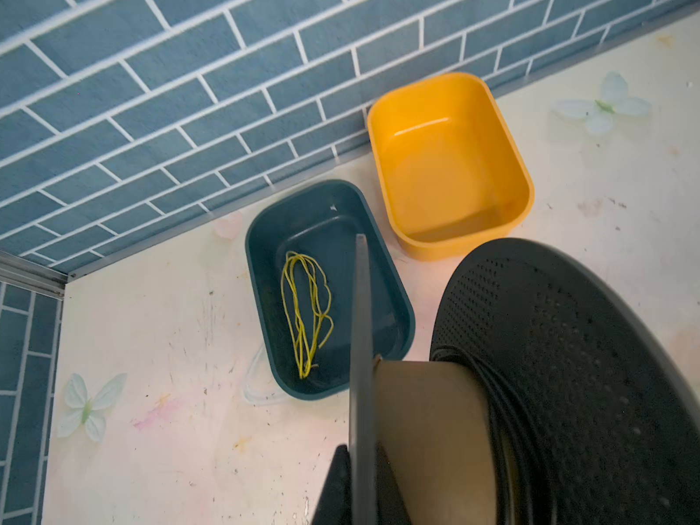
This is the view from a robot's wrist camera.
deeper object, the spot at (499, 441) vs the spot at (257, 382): spot at (257, 382)
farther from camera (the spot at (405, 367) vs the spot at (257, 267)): spot at (257, 267)
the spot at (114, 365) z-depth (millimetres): 440
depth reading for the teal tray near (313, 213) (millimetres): 432
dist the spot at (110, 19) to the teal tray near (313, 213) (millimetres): 268
